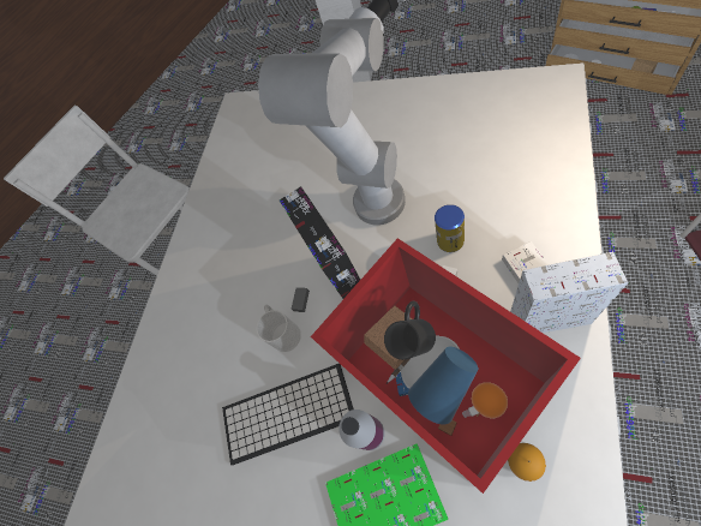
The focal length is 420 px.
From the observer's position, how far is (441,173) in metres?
1.143

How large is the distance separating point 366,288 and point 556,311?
35.7 cm

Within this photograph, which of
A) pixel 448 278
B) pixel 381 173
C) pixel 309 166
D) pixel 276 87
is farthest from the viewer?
pixel 309 166

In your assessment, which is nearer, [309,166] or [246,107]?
[309,166]

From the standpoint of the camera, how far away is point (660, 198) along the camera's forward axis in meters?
1.875

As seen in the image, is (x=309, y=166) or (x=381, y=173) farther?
(x=309, y=166)

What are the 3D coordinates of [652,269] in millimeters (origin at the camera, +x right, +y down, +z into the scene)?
(1265, 25, 1754)

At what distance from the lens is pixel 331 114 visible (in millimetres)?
633

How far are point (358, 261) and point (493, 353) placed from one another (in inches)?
15.63

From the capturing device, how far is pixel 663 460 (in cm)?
147.3

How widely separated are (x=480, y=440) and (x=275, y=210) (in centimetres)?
80.0

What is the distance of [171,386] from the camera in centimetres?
106.0

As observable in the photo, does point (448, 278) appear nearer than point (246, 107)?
Yes

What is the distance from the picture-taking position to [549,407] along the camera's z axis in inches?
33.09

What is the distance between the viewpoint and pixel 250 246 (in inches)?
46.84

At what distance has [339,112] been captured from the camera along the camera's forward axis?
2.152ft

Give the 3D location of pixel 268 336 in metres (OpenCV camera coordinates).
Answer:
(-0.201, 0.179, 1.020)

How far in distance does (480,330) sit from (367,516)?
1.424ft

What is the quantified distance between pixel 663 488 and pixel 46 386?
2819 millimetres

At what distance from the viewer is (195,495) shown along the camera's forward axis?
0.930m

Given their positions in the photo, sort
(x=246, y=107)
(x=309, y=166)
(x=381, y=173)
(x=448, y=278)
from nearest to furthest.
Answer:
1. (x=448, y=278)
2. (x=381, y=173)
3. (x=309, y=166)
4. (x=246, y=107)

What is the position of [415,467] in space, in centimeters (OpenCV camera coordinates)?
(13.1, 40.8, 83.5)

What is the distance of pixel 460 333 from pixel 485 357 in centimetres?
7.4
